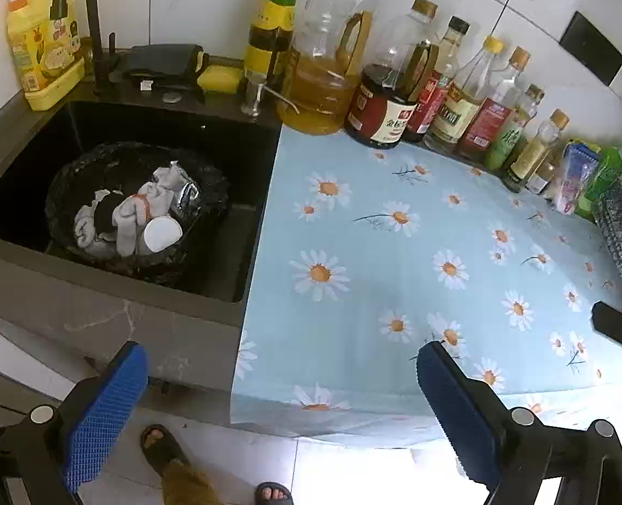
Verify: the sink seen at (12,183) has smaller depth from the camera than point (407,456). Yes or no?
Yes.
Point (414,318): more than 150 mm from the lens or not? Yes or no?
Yes.
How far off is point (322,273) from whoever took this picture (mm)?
374
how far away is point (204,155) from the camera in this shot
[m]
0.540
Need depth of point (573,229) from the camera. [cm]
61.5
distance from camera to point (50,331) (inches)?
10.0
